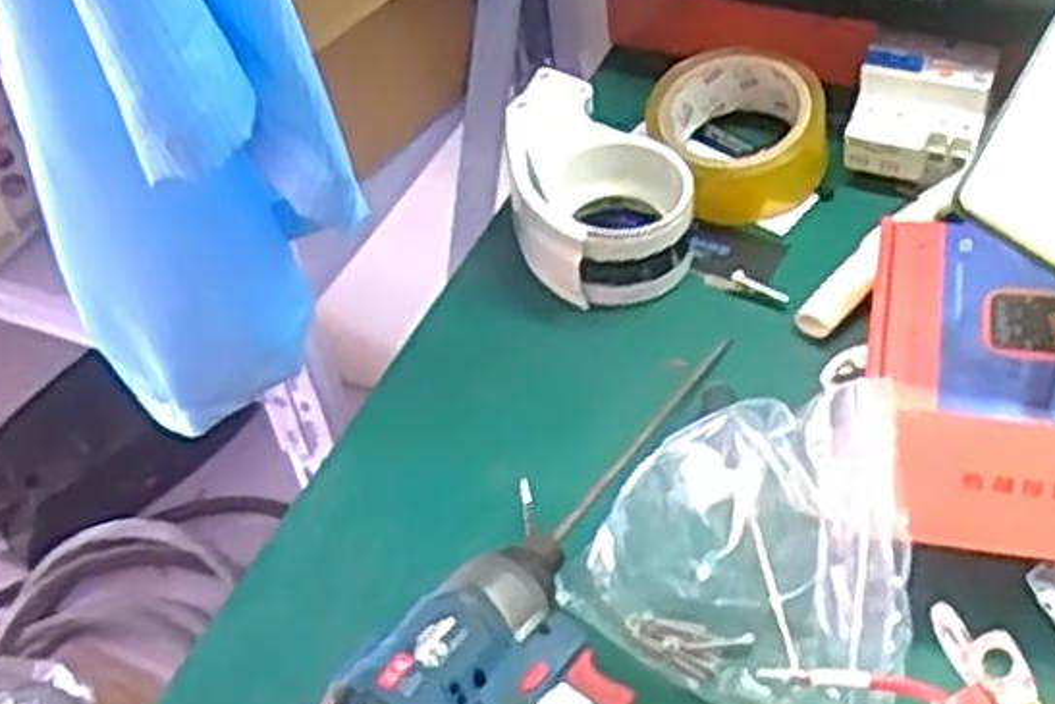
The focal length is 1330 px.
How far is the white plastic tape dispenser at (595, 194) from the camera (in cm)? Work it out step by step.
Endpoints: (586, 81), (586, 310)
Actual size ≈ 13.0 cm
Size in pixels = 310 - 81 = 229 px
Distance from the camera = focal length * actual size / size in pixels = 1330 * 13.0 / 229 = 75.5 cm
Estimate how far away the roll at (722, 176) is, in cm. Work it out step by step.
Endpoints: (645, 129), (827, 129)
Actual size ≈ 10.6 cm
Size in pixels = 827 - 645 = 182 px
Distance from the camera = focal length * actual size / size in pixels = 1330 * 10.6 / 182 = 77.5 cm
